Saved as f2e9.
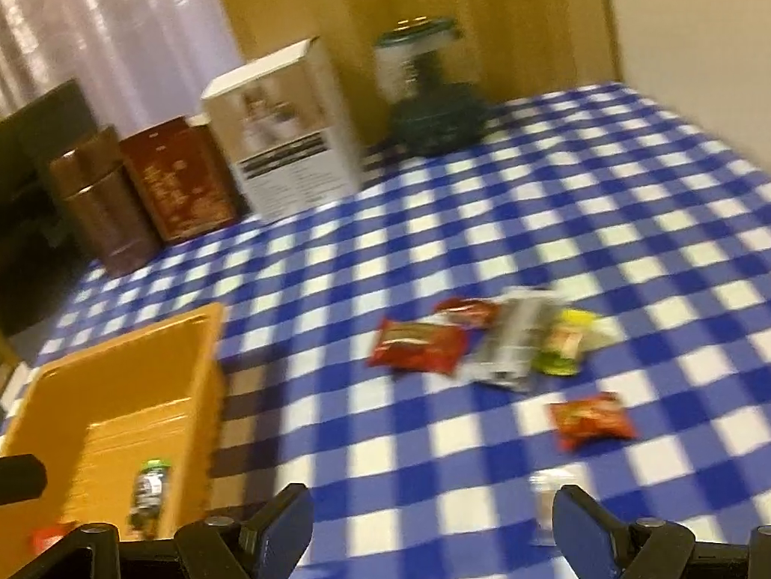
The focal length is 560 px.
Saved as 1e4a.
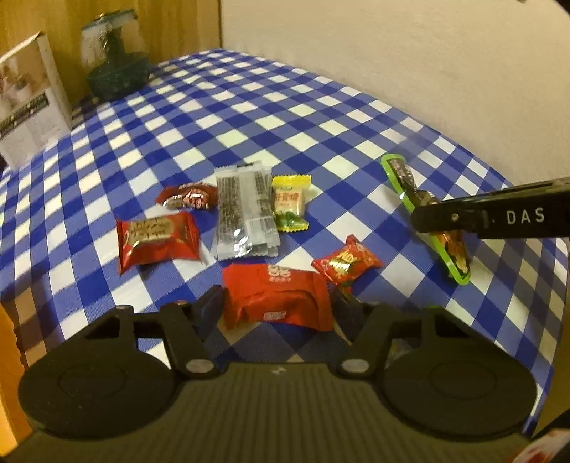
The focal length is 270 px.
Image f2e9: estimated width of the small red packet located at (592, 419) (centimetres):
2.6
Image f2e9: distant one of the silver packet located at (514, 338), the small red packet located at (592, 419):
silver packet
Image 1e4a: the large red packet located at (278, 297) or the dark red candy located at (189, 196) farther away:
dark red candy
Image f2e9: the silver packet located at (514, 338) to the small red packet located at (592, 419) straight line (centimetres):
8.3
